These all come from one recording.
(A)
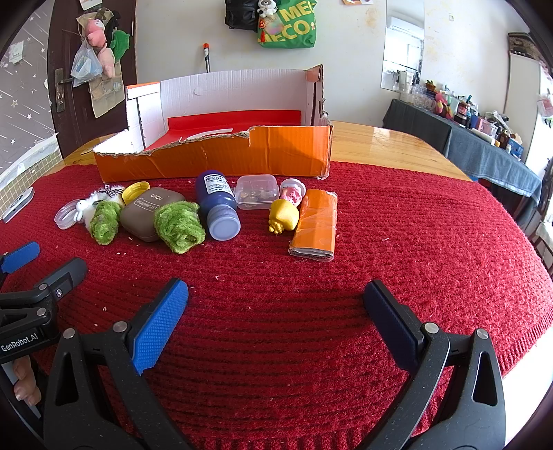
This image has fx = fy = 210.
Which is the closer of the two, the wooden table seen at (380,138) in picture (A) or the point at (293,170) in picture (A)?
The point at (293,170) in picture (A).
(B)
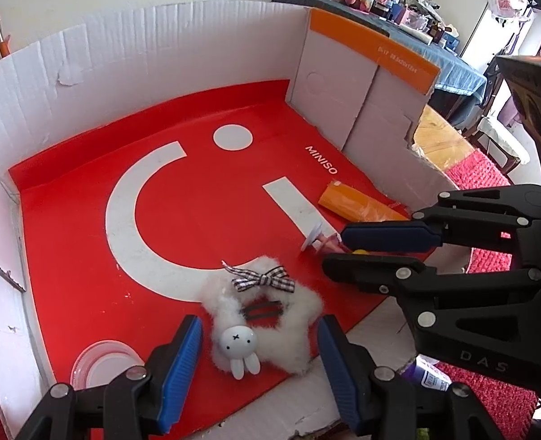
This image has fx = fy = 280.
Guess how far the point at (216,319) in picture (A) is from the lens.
98 millimetres.
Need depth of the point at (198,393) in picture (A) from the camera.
66 millimetres.
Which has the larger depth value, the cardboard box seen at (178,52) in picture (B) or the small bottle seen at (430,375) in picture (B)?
The cardboard box.
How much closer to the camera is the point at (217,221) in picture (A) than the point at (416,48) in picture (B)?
648 millimetres.
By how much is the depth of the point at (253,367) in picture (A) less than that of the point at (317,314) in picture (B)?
55 millimetres.
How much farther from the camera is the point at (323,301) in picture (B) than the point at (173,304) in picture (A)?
61 millimetres.
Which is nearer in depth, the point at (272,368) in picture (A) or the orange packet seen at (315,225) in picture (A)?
The point at (272,368) in picture (A).
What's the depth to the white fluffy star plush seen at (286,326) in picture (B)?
122 millimetres.
